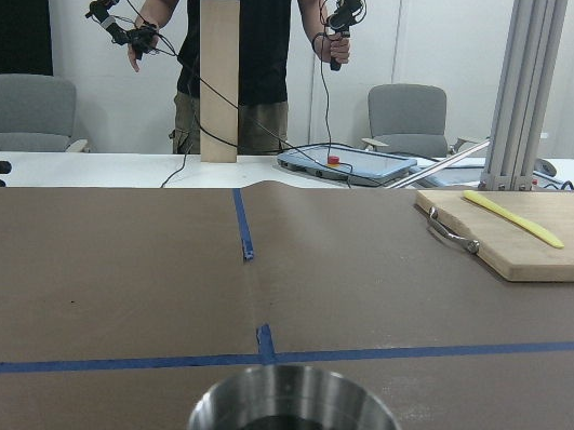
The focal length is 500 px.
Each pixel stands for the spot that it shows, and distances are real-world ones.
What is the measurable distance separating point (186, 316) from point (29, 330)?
109 mm

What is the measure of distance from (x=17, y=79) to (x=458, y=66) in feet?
7.026

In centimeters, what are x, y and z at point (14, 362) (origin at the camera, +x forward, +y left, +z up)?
(31.2, 17.2, -9.3)

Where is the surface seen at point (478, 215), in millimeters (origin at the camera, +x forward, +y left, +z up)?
(585, -220, -1)

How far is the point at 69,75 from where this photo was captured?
2.343 metres

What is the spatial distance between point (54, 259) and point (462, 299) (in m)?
0.363

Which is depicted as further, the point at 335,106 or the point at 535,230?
the point at 335,106

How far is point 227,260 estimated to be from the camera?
18.70 inches

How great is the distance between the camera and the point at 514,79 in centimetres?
68.6

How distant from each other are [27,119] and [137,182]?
1334 mm

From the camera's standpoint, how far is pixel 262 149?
5.545 feet

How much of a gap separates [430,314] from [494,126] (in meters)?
0.420

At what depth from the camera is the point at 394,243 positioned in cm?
53.8

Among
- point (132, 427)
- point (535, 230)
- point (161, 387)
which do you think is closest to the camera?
point (132, 427)

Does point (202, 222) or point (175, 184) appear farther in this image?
point (175, 184)

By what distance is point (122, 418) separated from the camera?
0.893ft

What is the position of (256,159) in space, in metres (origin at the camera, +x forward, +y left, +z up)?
(1.353, 0.082, 0.150)

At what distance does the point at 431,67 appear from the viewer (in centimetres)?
265.8

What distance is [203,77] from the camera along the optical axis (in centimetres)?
122.5

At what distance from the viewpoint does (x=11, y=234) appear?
0.507 meters

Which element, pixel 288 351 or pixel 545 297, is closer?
pixel 288 351

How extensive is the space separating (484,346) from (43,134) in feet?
7.109

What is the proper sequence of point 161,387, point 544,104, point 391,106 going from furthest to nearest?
point 391,106 → point 544,104 → point 161,387
